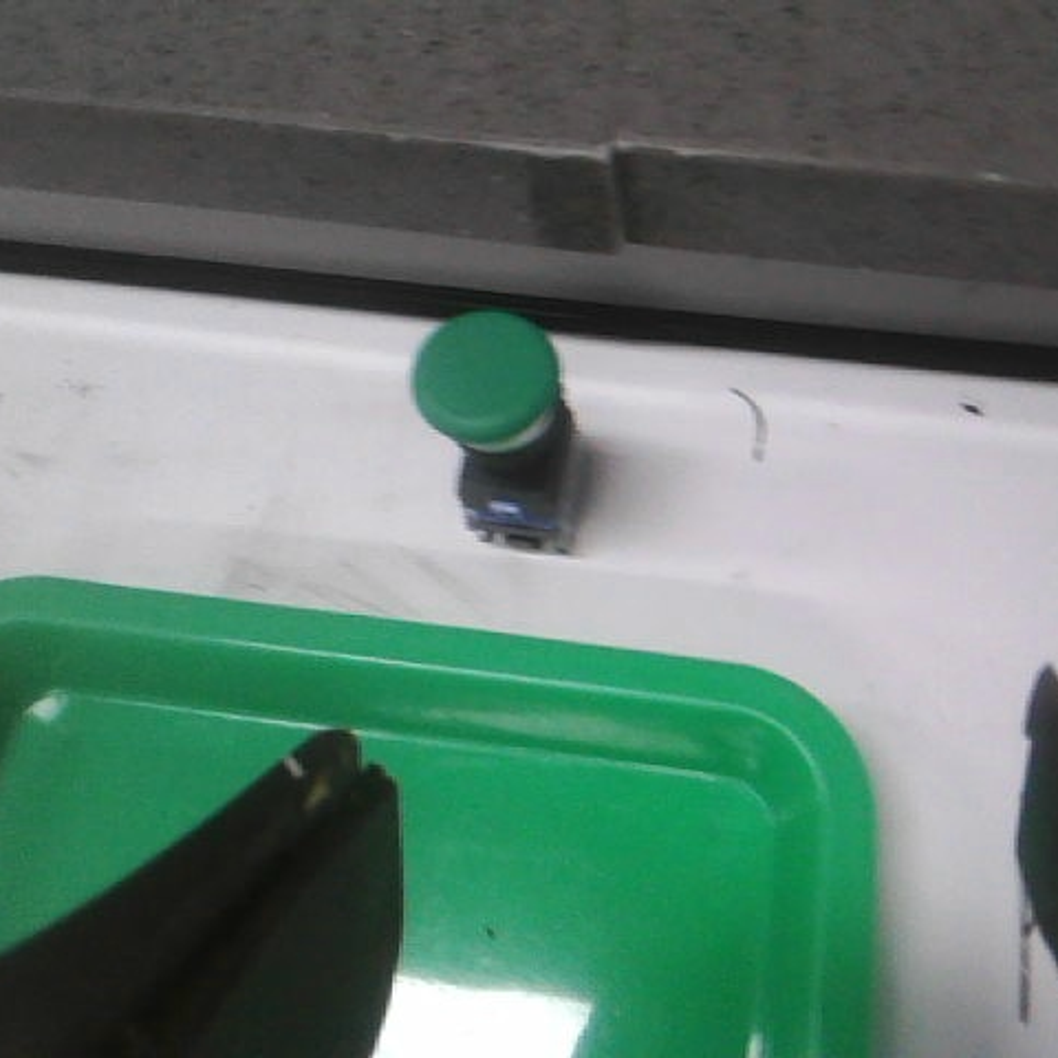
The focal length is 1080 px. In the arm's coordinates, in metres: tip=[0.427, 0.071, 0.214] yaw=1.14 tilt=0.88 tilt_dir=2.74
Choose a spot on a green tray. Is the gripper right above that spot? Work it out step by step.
Green tray: pixel (644, 832)
Going straight down, the gripper lands at: (736, 988)
Gap right in the image ≈ -0.023 m
Gap up in the image ≈ 0.038 m
Image right, in the arm's axes = (cos(yaw), sin(yaw)) = (cos(1.14), sin(1.14)) = (0.418, 0.909)
Image up, in the arm's axes = (-sin(yaw), cos(yaw)) = (-0.909, 0.418)
Move = gap right · image right + gap up · image up = -0.023 · (0.418, 0.909) + 0.038 · (-0.909, 0.418) = (-0.044, -0.005) m
Target = tip + move = (0.427, 0.071) + (-0.044, -0.005) = (0.383, 0.066) m
Length of the move = √((-0.044)² + (-0.005)²) = 0.044 m
Lined up (within 0.02 m)? 0.044 ≥ 0.02, so no
